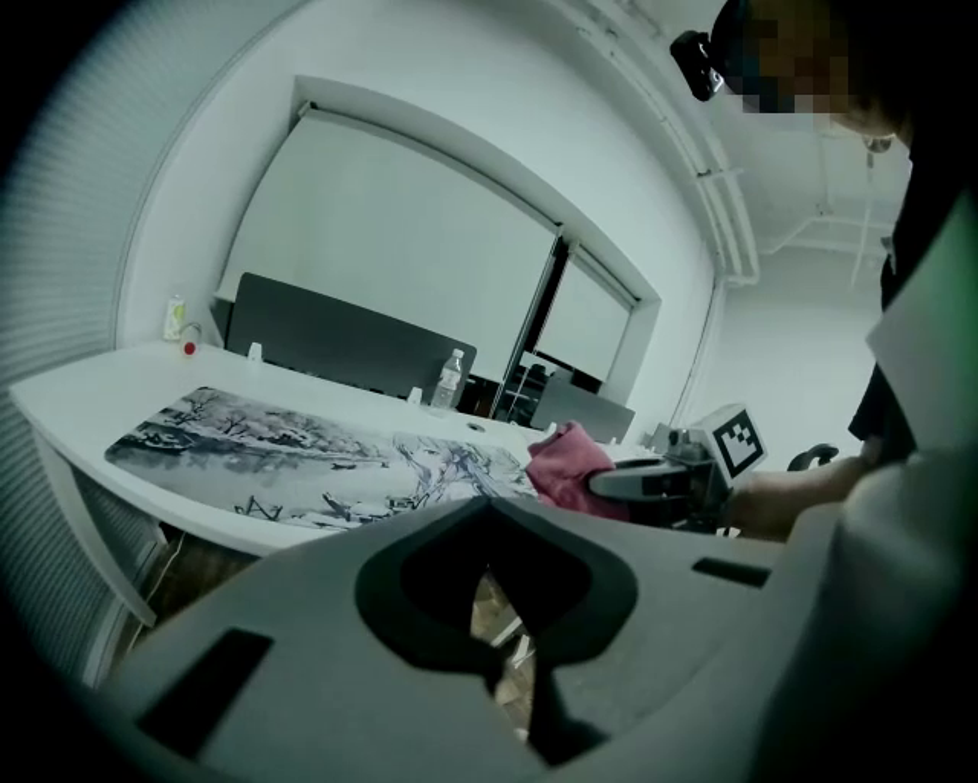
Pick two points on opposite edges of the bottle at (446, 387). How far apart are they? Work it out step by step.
Actual span ≈ 20.5 cm
Edges: (439, 409), (459, 349)
Apparent span = sqrt((459 - 439)^2 + (409 - 349)^2) = 63 px
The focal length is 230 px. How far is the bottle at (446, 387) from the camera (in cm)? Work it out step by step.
Distance = focal length * actual span / apparent span = 230 * 20.5 / 63 = 74.8 cm
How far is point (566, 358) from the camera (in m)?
1.342
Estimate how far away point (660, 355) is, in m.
1.484
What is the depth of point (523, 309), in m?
1.070
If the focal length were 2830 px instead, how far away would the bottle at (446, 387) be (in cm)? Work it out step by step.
Distance = focal length * actual span / apparent span = 2830 * 20.5 / 63 = 920.9 cm
